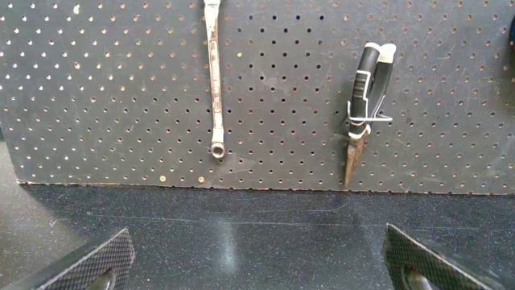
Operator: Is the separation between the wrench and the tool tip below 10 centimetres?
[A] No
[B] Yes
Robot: A
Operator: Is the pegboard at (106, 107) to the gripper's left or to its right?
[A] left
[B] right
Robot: A
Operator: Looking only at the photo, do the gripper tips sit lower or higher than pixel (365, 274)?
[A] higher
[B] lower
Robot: A
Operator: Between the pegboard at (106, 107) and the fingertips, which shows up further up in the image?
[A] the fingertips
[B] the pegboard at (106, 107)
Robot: B
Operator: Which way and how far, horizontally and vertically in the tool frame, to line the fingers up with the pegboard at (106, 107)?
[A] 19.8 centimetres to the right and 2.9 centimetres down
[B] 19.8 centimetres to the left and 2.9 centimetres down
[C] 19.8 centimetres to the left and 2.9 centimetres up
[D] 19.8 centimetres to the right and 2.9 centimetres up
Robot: B
